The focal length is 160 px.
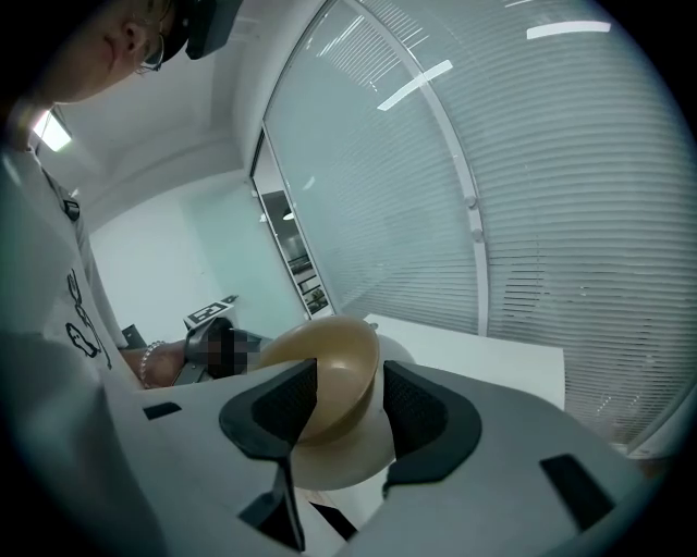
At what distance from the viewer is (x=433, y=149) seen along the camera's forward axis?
402mm

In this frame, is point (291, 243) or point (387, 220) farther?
point (291, 243)

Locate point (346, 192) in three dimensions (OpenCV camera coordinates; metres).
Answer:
(-0.013, -0.419, 0.749)

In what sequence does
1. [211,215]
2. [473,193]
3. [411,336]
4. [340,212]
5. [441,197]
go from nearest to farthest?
[473,193]
[441,197]
[411,336]
[340,212]
[211,215]

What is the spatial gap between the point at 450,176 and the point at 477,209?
0.131 meters

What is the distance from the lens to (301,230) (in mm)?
1264

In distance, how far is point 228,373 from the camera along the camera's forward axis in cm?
15.0

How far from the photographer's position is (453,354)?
0.442 metres

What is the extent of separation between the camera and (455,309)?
581 millimetres

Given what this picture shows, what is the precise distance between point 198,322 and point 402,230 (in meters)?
0.664

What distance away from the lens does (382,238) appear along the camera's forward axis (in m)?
0.721

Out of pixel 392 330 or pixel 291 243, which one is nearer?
pixel 392 330

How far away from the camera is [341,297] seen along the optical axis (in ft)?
4.108

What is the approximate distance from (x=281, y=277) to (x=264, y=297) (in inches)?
13.40

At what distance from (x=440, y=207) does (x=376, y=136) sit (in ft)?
1.201

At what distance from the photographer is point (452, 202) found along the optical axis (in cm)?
44.2

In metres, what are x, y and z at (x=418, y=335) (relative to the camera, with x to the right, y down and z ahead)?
(0.265, 0.221, 0.588)

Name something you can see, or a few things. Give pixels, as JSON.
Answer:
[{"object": "tan bowl", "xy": [326, 384]}]
